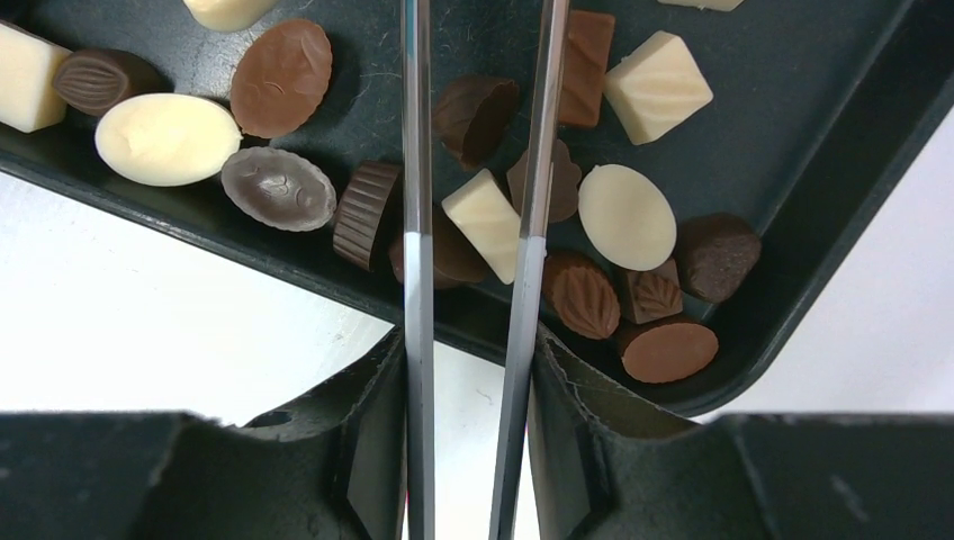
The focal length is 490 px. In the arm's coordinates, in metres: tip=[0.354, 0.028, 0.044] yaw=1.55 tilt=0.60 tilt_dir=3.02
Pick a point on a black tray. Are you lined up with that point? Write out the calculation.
Black tray: pixel (826, 70)
Spot straight below the gripper: (465, 300)
Error right in the image: about 0.124 m
Error up in the image: about 0.079 m
Image right, in the arm's axes = (cos(yaw), sin(yaw)) = (cos(1.55), sin(1.55)) = (0.021, 1.000)
Image up, in the arm's axes = (-sin(yaw), cos(yaw)) = (-1.000, 0.021)
Move = error right * image right + error up * image up = 0.124 * (0.021, 1.000) + 0.079 * (-1.000, 0.021) = (-0.076, 0.126) m
Target = tip + move = (0.354, 0.028) + (-0.076, 0.126) = (0.278, 0.154) m
Distance to move = sqrt((-0.076)^2 + 0.126^2) = 0.147 m
Lined up (within 0.02 m)? 0.147 >= 0.02, so no
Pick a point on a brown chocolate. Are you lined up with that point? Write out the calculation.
Brown chocolate: pixel (720, 244)
Spot straight below the gripper: (465, 300)
Error right in the image: about 0.088 m
Error up in the image: about 0.021 m
Image right, in the arm's axes = (cos(yaw), sin(yaw)) = (cos(1.55), sin(1.55)) = (0.021, 1.000)
Image up, in the arm's axes = (-sin(yaw), cos(yaw)) = (-1.000, 0.021)
Move = error right * image right + error up * image up = 0.088 * (0.021, 1.000) + 0.021 * (-1.000, 0.021) = (-0.019, 0.088) m
Target = tip + move = (0.354, 0.028) + (-0.019, 0.088) = (0.335, 0.116) m
Distance to move = sqrt((-0.019)^2 + 0.088^2) = 0.090 m
Lined up (within 0.02 m)? 0.090 >= 0.02, so no
